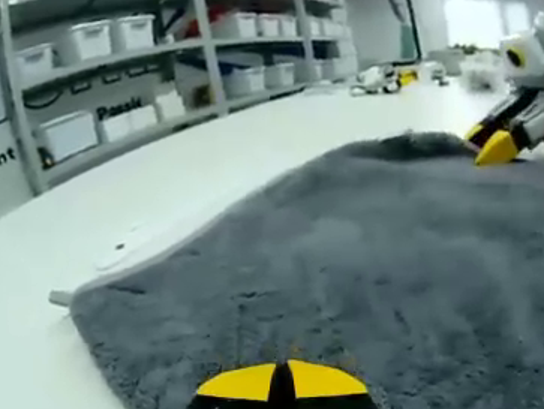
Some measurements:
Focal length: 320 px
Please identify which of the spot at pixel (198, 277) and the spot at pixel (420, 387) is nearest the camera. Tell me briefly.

The spot at pixel (420, 387).

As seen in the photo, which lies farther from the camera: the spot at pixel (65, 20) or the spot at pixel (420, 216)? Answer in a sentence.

The spot at pixel (65, 20) is the farther one.

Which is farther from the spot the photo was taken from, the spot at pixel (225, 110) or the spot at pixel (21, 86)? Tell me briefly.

Probably the spot at pixel (225, 110).

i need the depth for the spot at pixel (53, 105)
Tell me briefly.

Estimated at 1.85 m.

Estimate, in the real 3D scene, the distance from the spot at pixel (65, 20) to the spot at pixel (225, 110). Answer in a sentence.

It's about 1.57 m.

